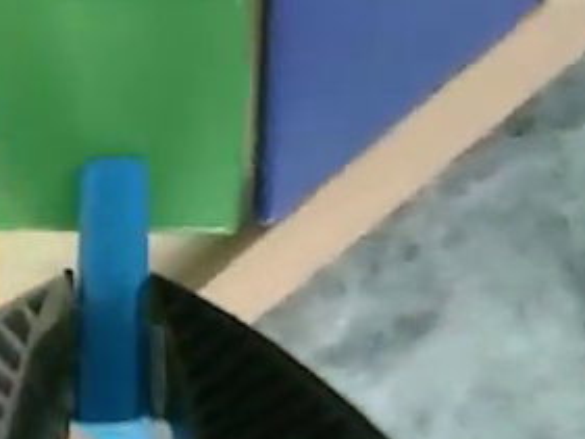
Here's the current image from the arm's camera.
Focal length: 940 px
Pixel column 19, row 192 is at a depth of 5.0 inches.
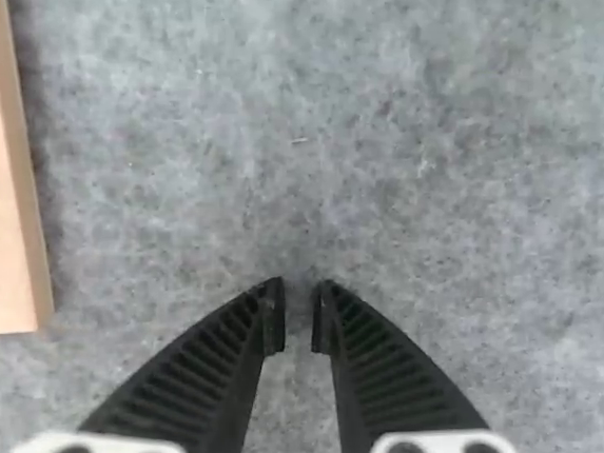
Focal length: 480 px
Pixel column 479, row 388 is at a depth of 5.3 inches.
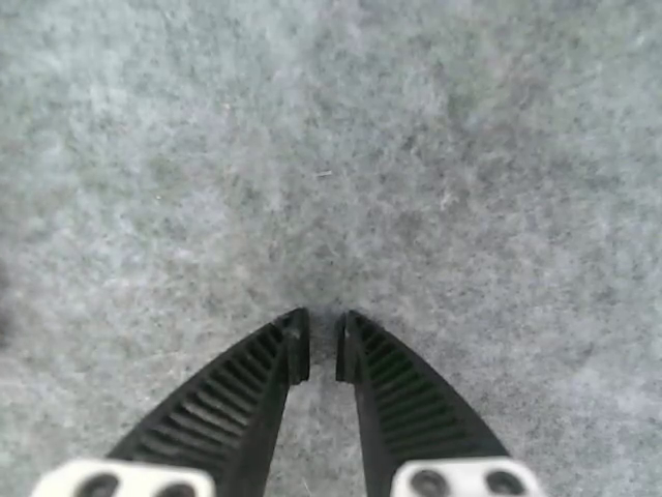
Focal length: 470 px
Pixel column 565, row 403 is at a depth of 5.2 inches.
